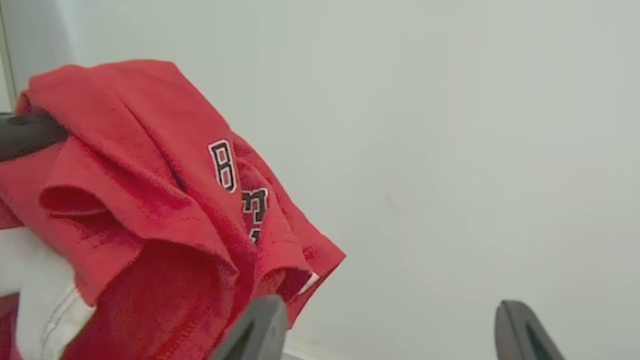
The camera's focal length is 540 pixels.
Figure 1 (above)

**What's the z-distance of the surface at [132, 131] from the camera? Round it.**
approx. 23 cm

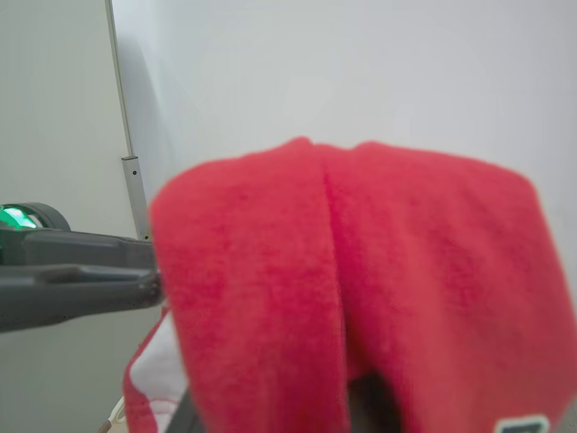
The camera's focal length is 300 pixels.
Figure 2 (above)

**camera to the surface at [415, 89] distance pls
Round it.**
approx. 53 cm

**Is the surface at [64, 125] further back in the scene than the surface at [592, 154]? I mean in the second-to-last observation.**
no

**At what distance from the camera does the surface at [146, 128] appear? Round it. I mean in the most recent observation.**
approx. 105 cm

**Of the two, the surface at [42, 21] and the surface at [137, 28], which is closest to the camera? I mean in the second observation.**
the surface at [42, 21]

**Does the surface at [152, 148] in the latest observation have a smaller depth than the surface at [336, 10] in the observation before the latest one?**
no

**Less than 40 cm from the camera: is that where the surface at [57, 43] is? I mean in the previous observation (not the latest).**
no

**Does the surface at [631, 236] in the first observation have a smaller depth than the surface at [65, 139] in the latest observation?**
yes

